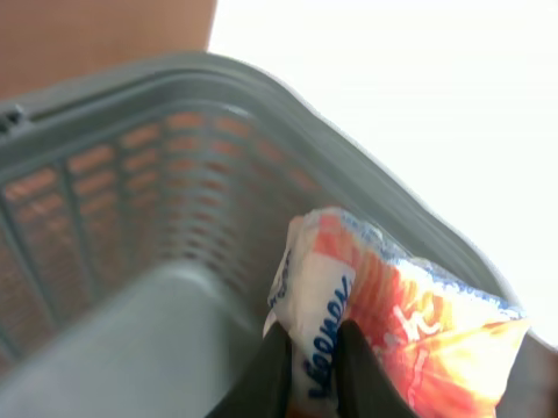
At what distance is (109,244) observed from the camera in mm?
336

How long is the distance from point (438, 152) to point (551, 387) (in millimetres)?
395

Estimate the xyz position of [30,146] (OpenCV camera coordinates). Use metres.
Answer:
(-0.131, -0.033, 0.208)

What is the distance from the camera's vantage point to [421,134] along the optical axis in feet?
1.657

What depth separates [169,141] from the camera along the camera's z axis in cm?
29.4

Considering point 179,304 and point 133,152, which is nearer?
point 133,152

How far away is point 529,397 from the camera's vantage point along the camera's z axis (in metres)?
0.511

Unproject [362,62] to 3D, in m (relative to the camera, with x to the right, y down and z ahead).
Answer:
(0.112, -0.198, 0.501)

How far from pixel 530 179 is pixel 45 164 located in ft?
1.658

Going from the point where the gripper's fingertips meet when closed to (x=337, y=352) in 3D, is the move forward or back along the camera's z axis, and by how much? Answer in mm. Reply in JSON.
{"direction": "back", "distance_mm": 17}

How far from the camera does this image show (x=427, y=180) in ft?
1.766

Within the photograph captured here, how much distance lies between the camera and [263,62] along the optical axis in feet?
1.948

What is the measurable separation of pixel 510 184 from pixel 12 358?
563mm

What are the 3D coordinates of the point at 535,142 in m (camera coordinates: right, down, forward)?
(0.306, -0.080, 0.427)

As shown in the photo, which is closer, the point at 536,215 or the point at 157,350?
the point at 157,350

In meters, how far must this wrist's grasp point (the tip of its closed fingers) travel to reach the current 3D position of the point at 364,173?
0.173

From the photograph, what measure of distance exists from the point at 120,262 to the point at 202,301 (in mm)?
97

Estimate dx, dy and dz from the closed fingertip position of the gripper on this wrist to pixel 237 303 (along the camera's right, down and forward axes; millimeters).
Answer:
(-50, 69, 318)

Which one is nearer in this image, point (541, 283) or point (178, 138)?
point (178, 138)

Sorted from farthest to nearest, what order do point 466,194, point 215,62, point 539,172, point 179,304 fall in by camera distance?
1. point 466,194
2. point 539,172
3. point 179,304
4. point 215,62

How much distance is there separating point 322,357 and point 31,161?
0.206m

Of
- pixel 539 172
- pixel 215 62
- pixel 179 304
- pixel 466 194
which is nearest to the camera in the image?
pixel 215 62

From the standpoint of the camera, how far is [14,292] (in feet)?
0.904

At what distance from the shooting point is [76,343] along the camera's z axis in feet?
1.183

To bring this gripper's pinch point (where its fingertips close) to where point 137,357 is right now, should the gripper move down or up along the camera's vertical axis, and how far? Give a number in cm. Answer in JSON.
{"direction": "down", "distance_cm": 10.8}

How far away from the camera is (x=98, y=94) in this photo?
0.223m

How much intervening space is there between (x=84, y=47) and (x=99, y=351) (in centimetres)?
31.9
